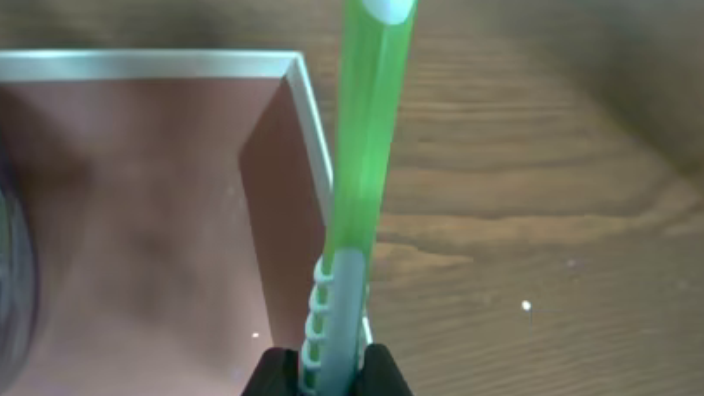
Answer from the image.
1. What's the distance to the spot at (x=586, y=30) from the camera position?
~38cm
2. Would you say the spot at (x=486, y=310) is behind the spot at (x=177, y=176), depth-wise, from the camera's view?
yep
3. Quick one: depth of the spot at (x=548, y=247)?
~31cm
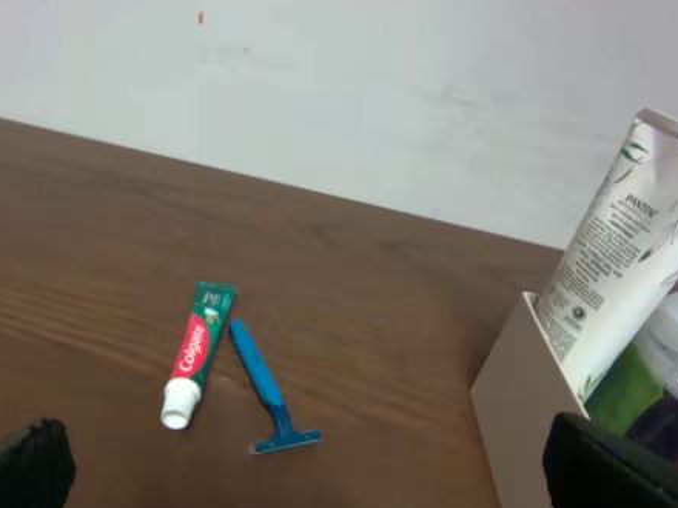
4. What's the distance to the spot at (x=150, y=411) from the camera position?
~29cm
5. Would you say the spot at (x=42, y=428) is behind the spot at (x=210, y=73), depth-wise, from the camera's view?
nope
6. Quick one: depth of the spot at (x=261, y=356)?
~33cm
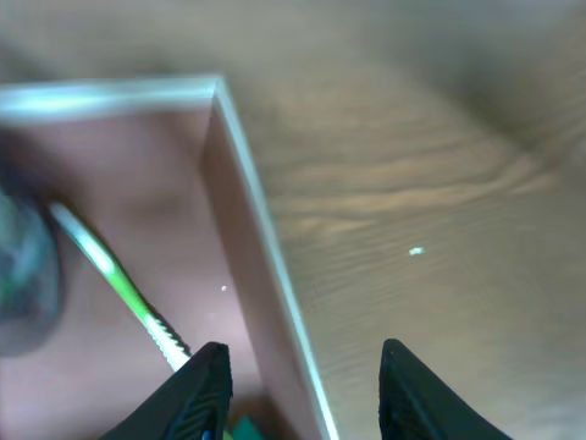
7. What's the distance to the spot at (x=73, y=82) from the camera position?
~25cm
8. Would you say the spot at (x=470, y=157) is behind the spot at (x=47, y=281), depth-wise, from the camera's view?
yep
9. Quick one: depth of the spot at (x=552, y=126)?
~38cm
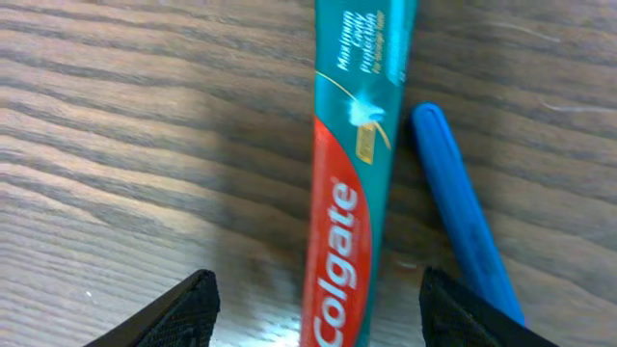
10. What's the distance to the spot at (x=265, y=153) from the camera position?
~11cm
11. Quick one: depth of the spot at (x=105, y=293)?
~12cm
